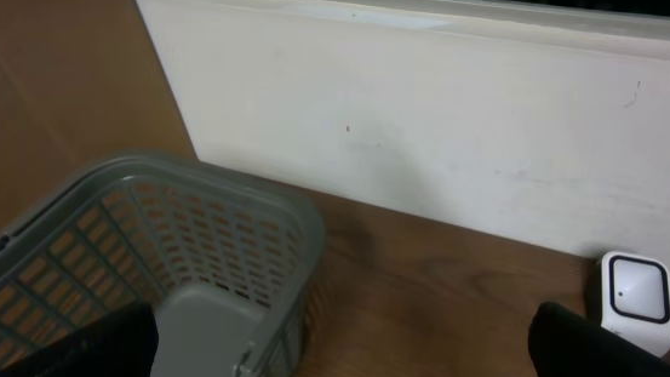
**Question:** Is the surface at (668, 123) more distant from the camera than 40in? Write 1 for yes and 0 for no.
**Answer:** 0

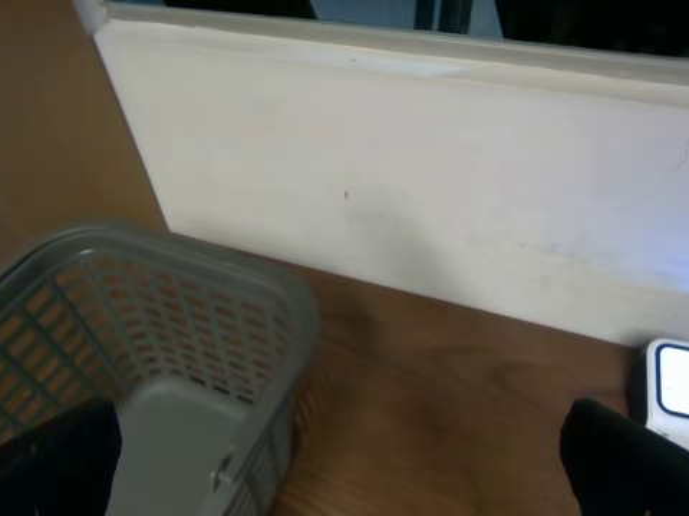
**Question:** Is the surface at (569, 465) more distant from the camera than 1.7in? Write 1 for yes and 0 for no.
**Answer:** 1

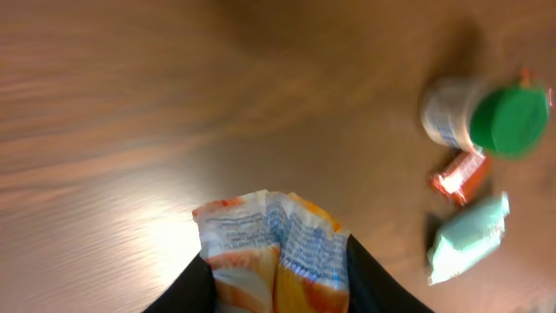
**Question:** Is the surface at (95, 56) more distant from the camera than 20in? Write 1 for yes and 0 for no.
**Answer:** 0

